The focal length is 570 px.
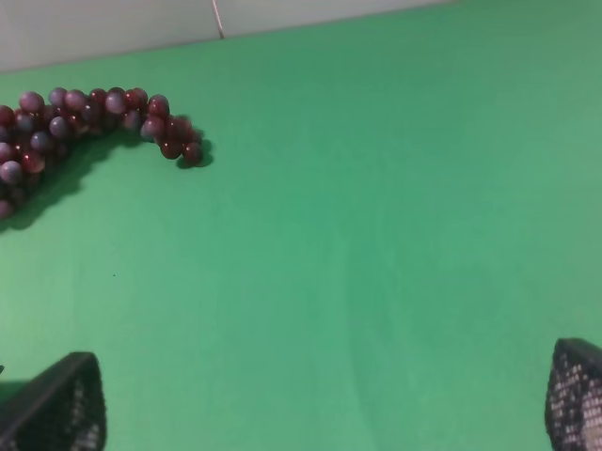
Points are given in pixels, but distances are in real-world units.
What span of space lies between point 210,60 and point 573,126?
36.8cm

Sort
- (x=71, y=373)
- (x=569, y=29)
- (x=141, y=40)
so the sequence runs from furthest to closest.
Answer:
(x=141, y=40), (x=569, y=29), (x=71, y=373)

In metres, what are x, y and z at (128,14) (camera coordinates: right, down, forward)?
(-0.186, -0.227, 0.617)

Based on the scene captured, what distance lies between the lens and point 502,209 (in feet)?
1.478

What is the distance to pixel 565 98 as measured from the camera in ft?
1.726

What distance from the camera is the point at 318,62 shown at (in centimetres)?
60.0

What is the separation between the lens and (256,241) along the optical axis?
456 millimetres

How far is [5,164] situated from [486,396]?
413 millimetres

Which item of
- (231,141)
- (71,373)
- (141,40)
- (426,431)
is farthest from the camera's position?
(141,40)

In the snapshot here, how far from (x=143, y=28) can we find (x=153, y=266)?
0.310 metres

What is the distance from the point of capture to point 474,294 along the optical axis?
40.5 cm

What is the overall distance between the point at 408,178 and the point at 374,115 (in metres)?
0.087

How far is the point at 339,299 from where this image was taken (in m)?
0.414

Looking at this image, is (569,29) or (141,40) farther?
(141,40)

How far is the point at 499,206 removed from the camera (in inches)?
17.86

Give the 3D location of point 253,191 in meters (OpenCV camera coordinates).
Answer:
(-0.043, -0.031, 0.492)

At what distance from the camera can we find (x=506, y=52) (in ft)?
1.895

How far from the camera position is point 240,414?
368 millimetres

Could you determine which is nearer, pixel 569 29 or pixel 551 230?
pixel 551 230

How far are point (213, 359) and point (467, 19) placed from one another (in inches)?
17.91

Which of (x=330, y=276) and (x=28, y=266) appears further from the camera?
(x=28, y=266)

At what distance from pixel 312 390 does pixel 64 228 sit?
0.259m

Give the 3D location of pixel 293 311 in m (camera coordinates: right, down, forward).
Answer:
(-0.007, 0.061, 0.412)
